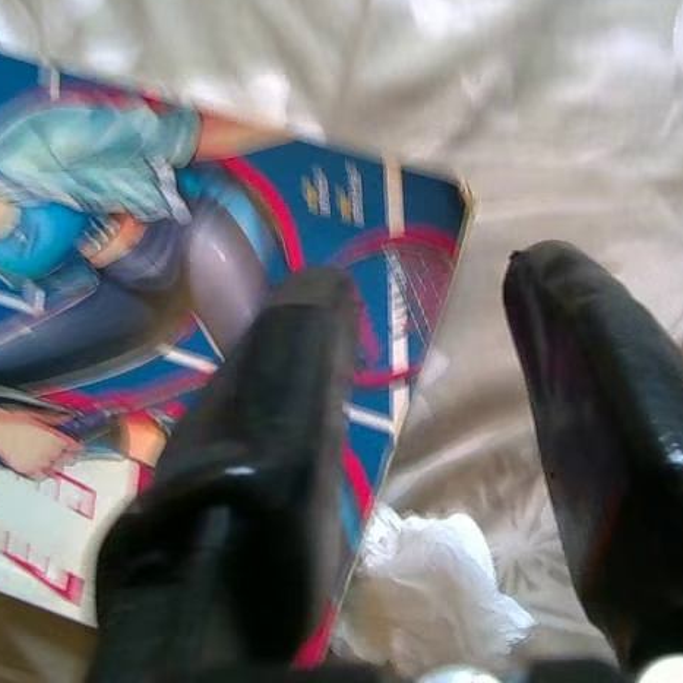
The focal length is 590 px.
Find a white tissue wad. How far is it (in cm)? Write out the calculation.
Pixel: (426, 606)
Endpoints: (357, 571), (533, 624)
Apparent span = √((533 - 357)² + (624 - 571)²) = 184 px
Real span ≈ 5.4 cm
Depth = focal length × real span / apparent span = 590 × 5.4 / 184 = 17.3 cm
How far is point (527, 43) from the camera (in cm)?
21.7
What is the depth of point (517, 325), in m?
0.108
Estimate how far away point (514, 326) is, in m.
0.112
